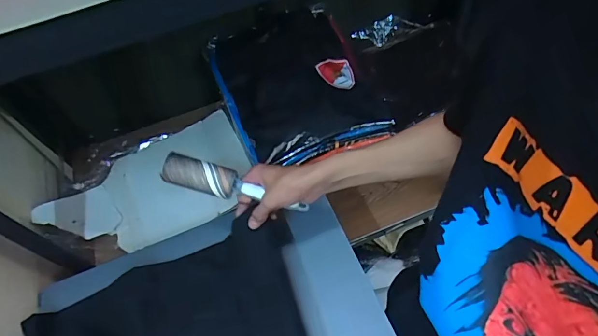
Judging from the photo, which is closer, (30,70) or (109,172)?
(30,70)

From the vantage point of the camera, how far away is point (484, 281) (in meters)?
0.365

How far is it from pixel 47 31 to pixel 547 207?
17.21 inches

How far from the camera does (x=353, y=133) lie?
2.265 feet

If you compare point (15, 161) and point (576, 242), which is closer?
point (576, 242)

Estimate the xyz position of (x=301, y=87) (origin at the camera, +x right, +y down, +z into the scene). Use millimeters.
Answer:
(4, -152, 733)

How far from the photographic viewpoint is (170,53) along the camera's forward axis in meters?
0.747

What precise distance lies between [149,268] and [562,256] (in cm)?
55.7

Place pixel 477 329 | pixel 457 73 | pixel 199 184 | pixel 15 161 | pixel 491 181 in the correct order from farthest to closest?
pixel 457 73, pixel 15 161, pixel 199 184, pixel 477 329, pixel 491 181

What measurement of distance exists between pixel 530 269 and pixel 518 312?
5.8 cm

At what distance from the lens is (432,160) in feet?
1.700

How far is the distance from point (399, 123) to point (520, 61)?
10.65 inches

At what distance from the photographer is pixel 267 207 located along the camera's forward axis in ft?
1.799

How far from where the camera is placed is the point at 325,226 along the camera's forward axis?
0.662 m

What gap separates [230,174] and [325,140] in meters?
0.189

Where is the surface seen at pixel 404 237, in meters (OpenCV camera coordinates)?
(0.402, 0.264, 1.473)

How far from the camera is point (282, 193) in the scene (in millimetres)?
537

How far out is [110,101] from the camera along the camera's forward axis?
2.631 ft

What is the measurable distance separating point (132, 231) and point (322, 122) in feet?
1.355

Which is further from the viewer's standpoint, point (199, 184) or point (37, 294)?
point (37, 294)

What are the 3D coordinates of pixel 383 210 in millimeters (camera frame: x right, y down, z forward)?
(246, 123, 1129)

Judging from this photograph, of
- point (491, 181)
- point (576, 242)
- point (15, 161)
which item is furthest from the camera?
point (15, 161)

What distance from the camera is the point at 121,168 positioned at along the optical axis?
2.734ft
